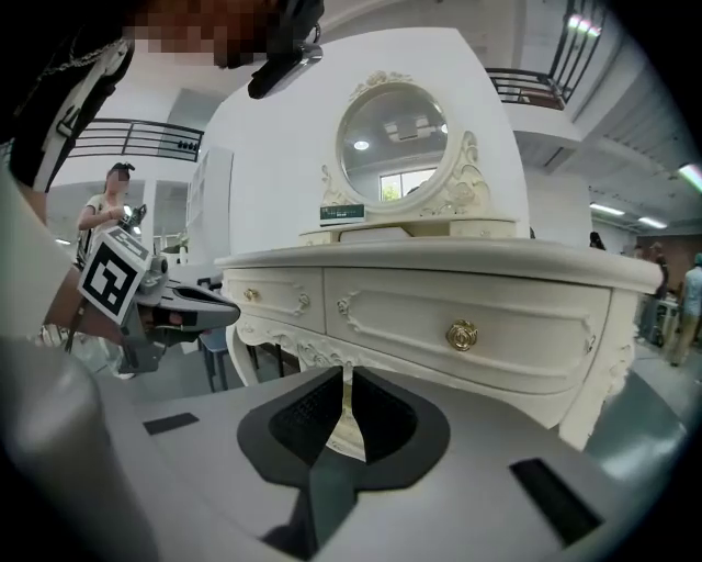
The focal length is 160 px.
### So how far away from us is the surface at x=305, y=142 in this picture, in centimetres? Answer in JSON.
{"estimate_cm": 64.4}

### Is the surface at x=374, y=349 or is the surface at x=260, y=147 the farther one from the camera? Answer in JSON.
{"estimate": "surface at x=260, y=147"}

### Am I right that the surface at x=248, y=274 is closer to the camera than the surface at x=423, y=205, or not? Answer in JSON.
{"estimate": true}

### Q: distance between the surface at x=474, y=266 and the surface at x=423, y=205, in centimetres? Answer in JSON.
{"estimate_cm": 40.1}

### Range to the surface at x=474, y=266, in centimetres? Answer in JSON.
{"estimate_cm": 13.4}

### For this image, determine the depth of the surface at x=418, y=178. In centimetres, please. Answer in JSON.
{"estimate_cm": 45.9}

